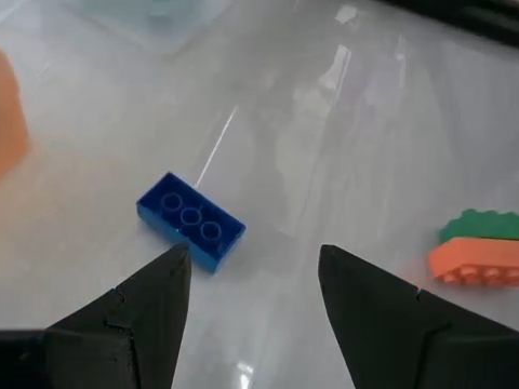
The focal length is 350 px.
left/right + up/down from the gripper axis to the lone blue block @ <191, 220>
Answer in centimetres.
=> Move the gripper 3.2 cm to the left and 3.5 cm down.
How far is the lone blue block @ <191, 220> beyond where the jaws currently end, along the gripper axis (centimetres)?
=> 11.0 cm ahead.
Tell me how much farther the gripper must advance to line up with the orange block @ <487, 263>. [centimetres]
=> 9.8 cm forward.
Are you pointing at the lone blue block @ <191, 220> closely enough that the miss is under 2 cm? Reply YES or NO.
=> NO
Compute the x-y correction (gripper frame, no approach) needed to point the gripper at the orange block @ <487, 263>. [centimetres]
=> To center the orange block @ <487, 263> on the tool axis, the gripper moves 15.7 cm to the right and 5.9 cm down.
